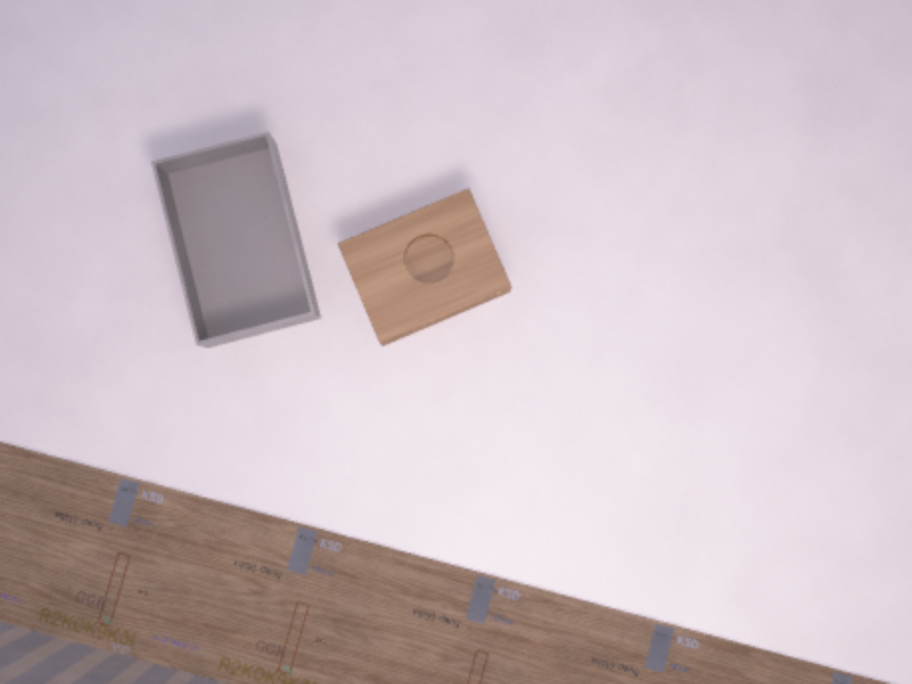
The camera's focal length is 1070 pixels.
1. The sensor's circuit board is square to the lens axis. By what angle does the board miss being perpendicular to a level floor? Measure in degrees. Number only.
87
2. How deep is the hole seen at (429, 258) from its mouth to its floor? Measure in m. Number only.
0.010
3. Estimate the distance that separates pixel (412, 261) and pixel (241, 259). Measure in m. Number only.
0.113
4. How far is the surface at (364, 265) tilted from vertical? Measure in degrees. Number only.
90
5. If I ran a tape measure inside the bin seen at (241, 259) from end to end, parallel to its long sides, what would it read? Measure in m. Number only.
0.114
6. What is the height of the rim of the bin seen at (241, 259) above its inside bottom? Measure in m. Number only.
0.029
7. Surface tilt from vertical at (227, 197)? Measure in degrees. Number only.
90
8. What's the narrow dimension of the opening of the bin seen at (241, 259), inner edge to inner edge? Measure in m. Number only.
0.071
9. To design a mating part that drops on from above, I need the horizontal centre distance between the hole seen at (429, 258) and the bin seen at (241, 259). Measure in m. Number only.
0.123
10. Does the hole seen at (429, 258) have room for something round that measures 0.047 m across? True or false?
false
